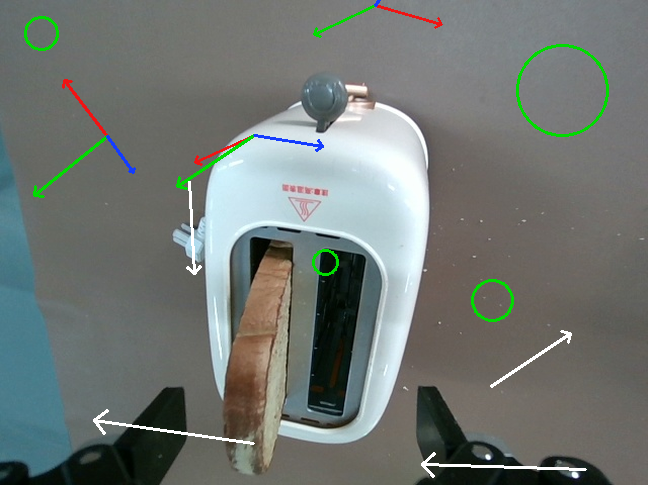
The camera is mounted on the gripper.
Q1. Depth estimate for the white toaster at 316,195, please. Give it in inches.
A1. 7.9 inches.

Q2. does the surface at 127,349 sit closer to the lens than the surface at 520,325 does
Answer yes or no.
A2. No.

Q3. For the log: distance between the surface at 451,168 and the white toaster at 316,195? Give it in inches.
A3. 7.3 inches.

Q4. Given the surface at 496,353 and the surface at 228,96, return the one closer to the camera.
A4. The surface at 228,96.

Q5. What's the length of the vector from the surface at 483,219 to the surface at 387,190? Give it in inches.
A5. 7.7 inches.

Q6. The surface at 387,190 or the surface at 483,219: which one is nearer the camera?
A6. The surface at 387,190.

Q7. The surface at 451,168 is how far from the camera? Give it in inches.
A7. 13.4 inches.

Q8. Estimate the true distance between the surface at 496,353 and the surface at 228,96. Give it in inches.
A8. 14.5 inches.

